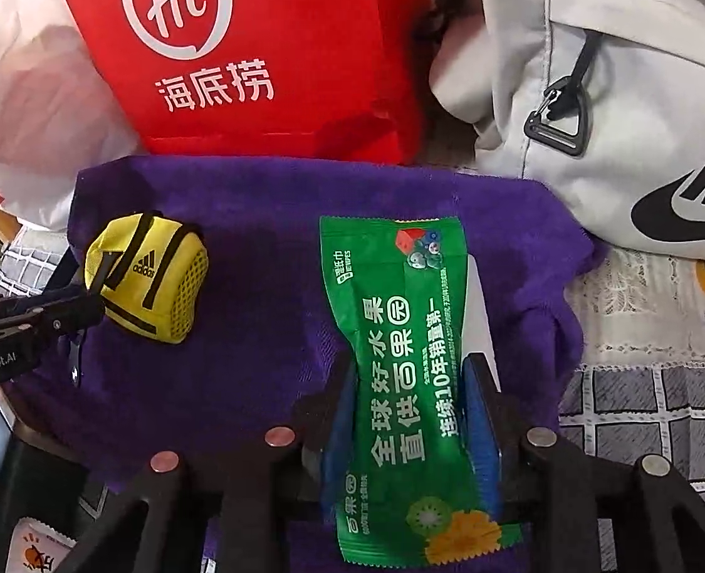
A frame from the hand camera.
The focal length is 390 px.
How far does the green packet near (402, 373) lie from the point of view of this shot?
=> Approximately 11.2 cm.
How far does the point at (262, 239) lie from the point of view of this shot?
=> Approximately 24.0 cm.
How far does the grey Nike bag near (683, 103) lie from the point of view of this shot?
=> Approximately 11.0 cm.
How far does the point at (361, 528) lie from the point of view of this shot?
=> Approximately 9.2 cm.
